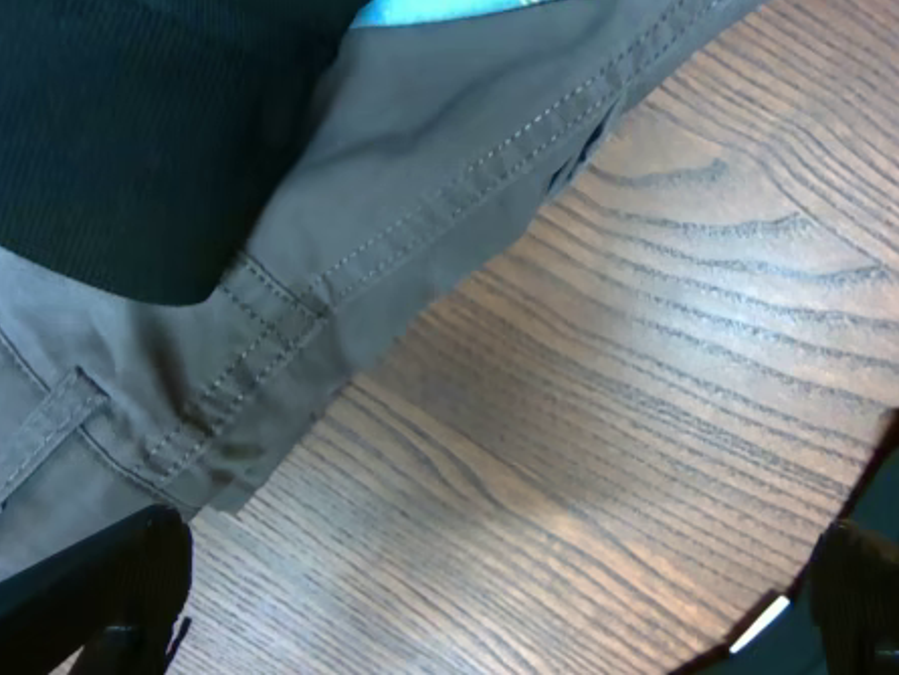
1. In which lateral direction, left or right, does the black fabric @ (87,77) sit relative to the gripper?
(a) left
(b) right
a
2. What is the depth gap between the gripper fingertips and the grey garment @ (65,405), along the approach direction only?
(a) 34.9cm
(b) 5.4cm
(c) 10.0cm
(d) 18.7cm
b
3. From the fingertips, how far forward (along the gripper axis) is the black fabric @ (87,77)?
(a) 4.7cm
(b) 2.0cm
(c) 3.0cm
a
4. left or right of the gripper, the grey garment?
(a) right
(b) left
b
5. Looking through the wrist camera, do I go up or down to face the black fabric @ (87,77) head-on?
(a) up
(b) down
a
